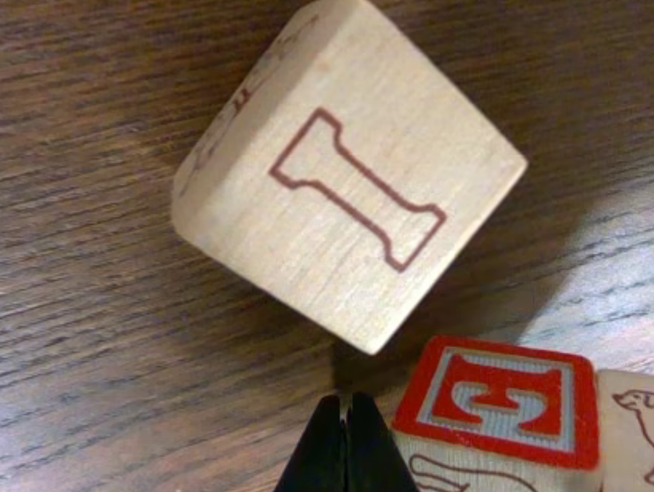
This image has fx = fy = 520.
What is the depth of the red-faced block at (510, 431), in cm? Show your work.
Physical size ≈ 3.2 cm
Opposite edges: (393, 429), (598, 433)
Size in pixels = √((598 − 393)² + (433 − 429)²) = 205 px
Depth = focal length × physical size / size in pixels = 520 × 3.2 / 205 = 8.1 cm
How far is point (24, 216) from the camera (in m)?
0.076
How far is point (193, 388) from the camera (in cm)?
9.3
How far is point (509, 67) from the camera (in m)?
0.091
